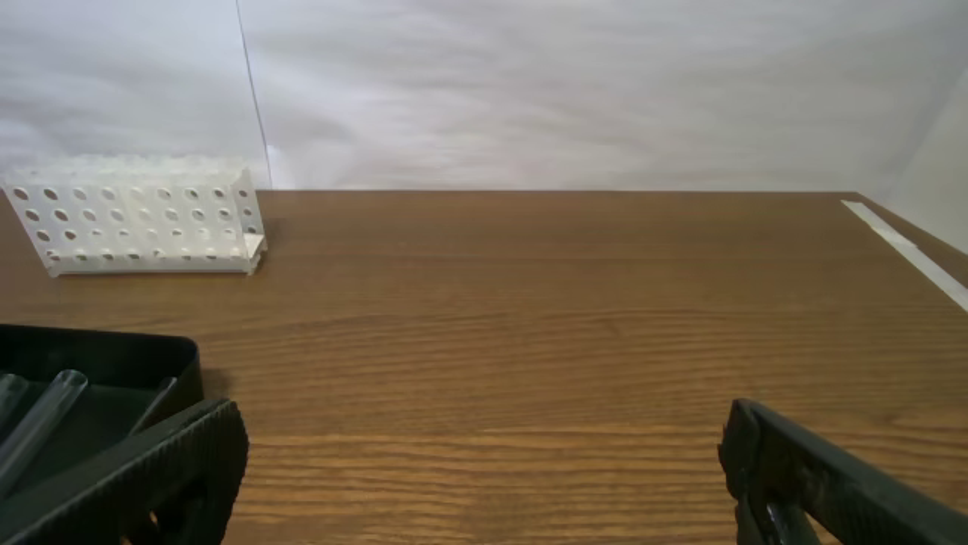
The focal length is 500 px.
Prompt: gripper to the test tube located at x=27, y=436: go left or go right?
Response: My answer: left.

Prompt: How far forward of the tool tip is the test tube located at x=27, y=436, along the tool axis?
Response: 10.4 centimeters.

